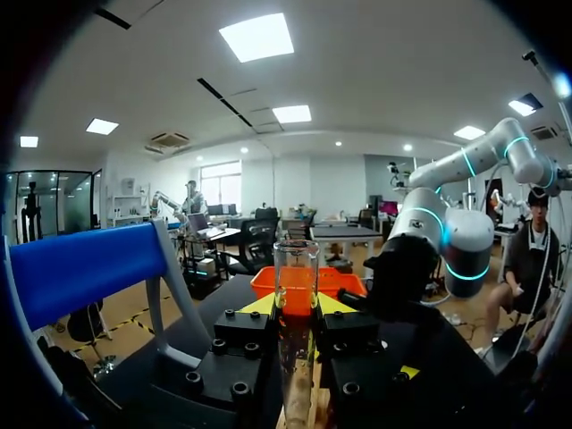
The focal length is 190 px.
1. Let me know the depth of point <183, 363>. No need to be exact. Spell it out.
Twenty-three centimetres
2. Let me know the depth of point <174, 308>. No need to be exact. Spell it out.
One hundred sixty centimetres
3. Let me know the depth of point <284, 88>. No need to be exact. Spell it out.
Two hundred five centimetres
